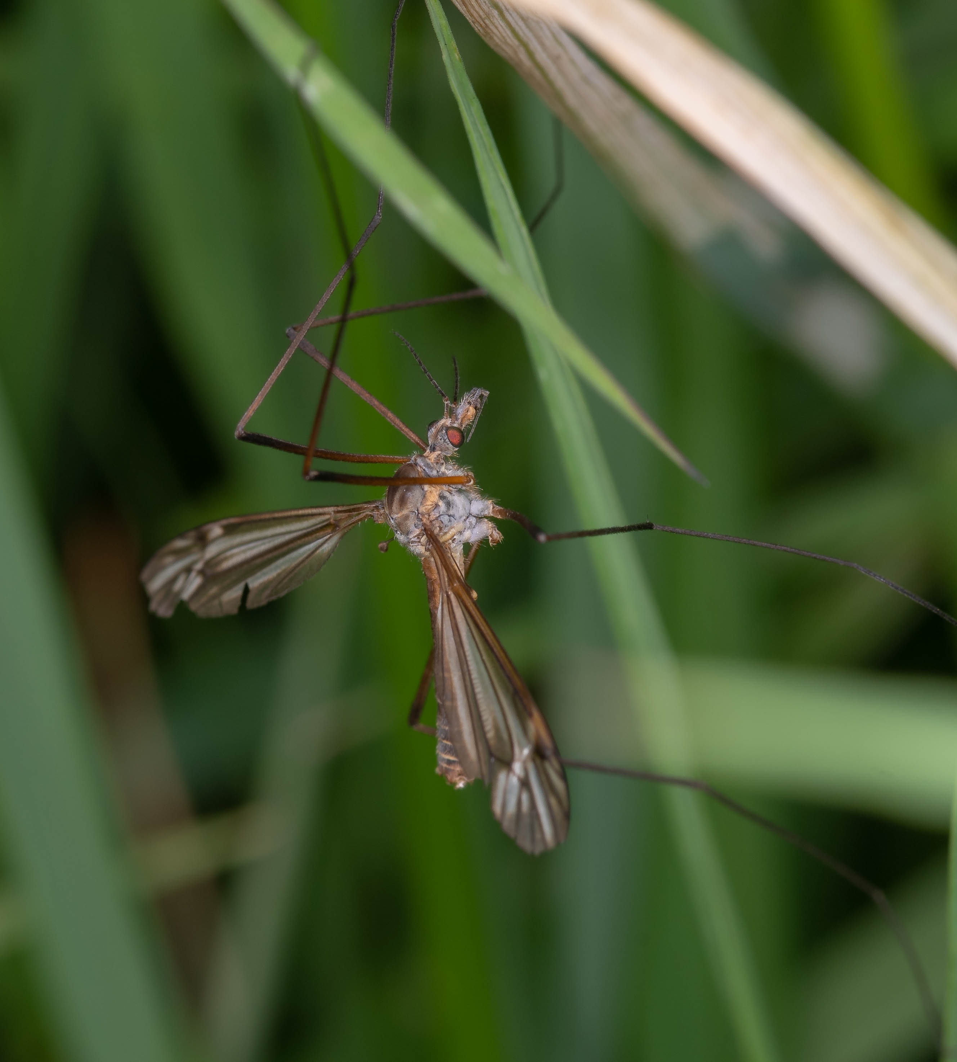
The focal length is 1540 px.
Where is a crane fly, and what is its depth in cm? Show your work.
Location: (460, 630)
Edges: (294, 509), (568, 802)
Apparent size = √((568 - 294)² + (802 - 509)²) = 401 px
Real size ≈ 2.1 cm
Depth = focal length × real size / apparent size = 1540 × 2.1 / 401 = 8.1 cm
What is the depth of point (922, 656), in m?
0.107
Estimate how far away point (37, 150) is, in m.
0.095
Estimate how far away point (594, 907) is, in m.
0.090
